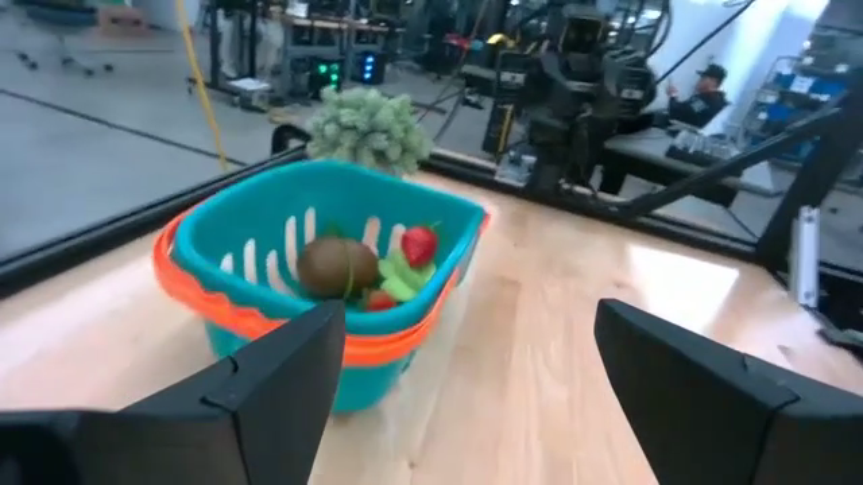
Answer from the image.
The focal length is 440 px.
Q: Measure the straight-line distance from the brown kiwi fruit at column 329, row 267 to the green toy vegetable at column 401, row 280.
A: 59 mm
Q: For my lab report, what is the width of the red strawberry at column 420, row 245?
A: 30 mm
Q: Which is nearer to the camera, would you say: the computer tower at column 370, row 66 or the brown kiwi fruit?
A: The brown kiwi fruit
